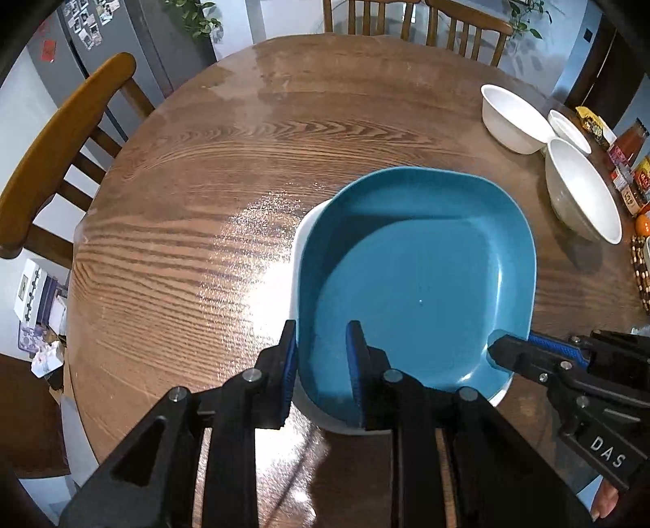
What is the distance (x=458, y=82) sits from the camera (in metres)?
0.29

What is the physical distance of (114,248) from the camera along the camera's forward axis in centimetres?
18.8

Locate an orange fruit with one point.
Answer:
[642, 224]

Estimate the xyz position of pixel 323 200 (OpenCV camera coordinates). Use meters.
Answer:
(-0.003, -0.052, 0.196)

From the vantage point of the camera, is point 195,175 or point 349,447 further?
point 195,175

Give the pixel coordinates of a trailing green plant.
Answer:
(195, 20)

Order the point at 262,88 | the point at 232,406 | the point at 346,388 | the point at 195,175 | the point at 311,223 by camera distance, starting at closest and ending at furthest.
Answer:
the point at 232,406 < the point at 346,388 < the point at 311,223 < the point at 195,175 < the point at 262,88

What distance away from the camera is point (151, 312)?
164mm

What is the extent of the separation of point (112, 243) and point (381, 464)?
1.020 ft

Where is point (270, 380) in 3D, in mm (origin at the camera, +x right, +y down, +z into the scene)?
(-19, 39, 76)

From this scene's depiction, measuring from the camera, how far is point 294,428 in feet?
0.44

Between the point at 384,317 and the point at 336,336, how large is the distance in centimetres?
2.7

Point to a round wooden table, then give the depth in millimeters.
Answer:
(195, 227), 191 millimeters

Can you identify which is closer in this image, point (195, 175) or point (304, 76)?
point (195, 175)

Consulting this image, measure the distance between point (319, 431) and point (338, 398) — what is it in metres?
0.05

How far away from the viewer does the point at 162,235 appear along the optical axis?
190 millimetres

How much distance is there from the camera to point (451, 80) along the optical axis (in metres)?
0.29

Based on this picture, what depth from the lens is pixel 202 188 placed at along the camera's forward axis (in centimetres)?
20.7

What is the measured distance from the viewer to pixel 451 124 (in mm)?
241

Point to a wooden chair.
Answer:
(61,134)

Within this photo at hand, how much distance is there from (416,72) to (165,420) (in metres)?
0.48
